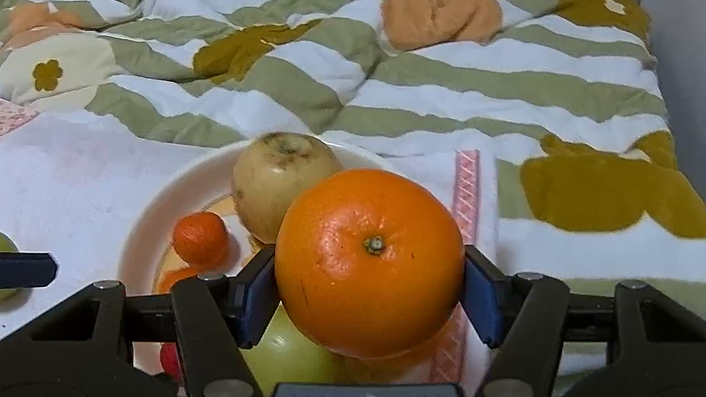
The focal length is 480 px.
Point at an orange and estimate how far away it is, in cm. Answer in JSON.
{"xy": [368, 250], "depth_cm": 11.2}
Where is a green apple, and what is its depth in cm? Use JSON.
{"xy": [283, 357], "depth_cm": 19.7}
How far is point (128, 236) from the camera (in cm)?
26.4
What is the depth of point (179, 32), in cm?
79.4
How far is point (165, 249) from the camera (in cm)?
28.5
